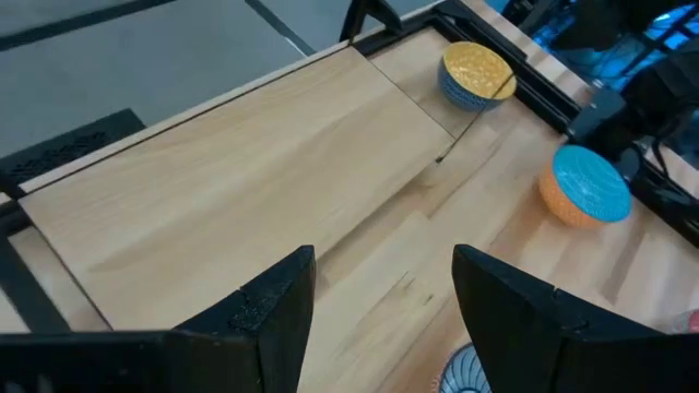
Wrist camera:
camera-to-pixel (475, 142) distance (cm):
54.3
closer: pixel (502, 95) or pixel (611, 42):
pixel (611, 42)
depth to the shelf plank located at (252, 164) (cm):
36.8
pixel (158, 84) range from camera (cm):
137.5
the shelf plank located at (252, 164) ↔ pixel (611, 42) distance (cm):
41.1
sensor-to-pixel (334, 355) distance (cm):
33.8
